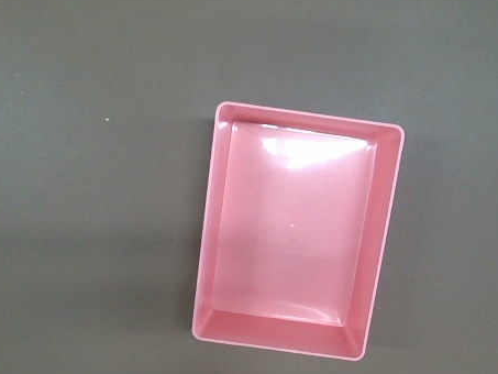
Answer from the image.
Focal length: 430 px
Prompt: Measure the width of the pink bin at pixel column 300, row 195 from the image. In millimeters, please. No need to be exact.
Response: Approx. 245 millimeters.

